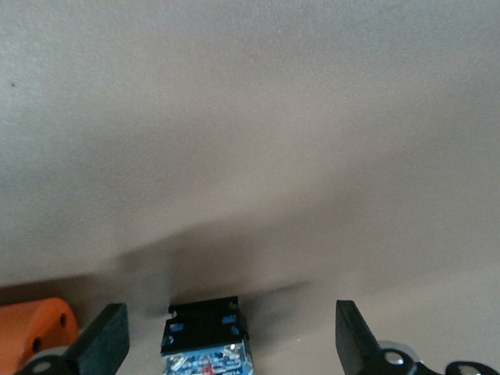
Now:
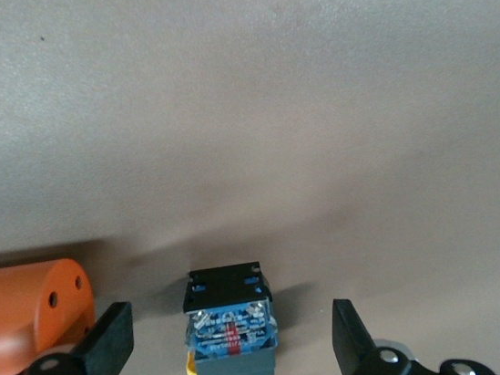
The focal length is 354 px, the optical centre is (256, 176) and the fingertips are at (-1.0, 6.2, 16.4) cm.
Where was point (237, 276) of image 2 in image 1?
[215, 313]
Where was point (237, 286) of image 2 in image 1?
[214, 326]
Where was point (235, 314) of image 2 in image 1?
[212, 356]
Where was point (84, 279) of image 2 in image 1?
[69, 314]
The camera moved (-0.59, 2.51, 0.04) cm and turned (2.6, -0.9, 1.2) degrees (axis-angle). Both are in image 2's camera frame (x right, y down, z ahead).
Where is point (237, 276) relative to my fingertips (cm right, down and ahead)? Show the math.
Match in image 1: (215, 313)
Lens distortion: small
Without the rotation = (215, 313) rotated by (-2.6, 0.9, -1.2) degrees = (223, 332)
Parallax in y = 332 - 276 = 56 px
Pixels from centre = 332 - 176 = 156 px
Depth = (focal length * move down - pixels from centre * move ahead) / parallax = (354 * 2.51 - 156 * 0.04) / 56 = (888.54 - 6.24) / 56 = 882.3 / 56 = 15.8 cm
Right of the camera = (x - centre x) * depth / focal length = (237 - 256) * 15.8 / 354 = -0.8 cm
Down from the camera = (y - centre y) * depth / focal length = (276 - 176) * 15.8 / 354 = 4.5 cm
From the fingertips = (right, down, depth) - fingertips = (-0.8, 4.5, 15.8) - (-1.0, 6.2, 16.4) = (0.2, -1.7, -0.6) cm
Would the fingertips close on that exact spot? no
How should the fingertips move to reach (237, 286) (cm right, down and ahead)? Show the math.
Match in image 1: (214, 326)
Lens distortion: small
Without the rotation = (214, 326) rotated by (-2.6, 0.9, -1.2) degrees = (222, 346)
Parallax in y = 346 - 286 = 60 px
Pixels from centre = 346 - 176 = 170 px
Depth = (focal length * move down - pixels from centre * move ahead) / parallax = (354 * 2.51 - 170 * 0.04) / 60 = (888.54 - 6.8) / 60 = 881.74 / 60 = 14.7 cm
Right of the camera = (x - centre x) * depth / focal length = (237 - 256) * 14.7 / 354 = -0.8 cm
Down from the camera = (y - centre y) * depth / focal length = (286 - 176) * 14.7 / 354 = 4.6 cm
From the fingertips = (right, down, depth) - fingertips = (-0.8, 4.6, 14.7) - (-1.0, 6.2, 16.4) = (0.2, -1.6, -1.7) cm
Would the fingertips close on that exact spot? no
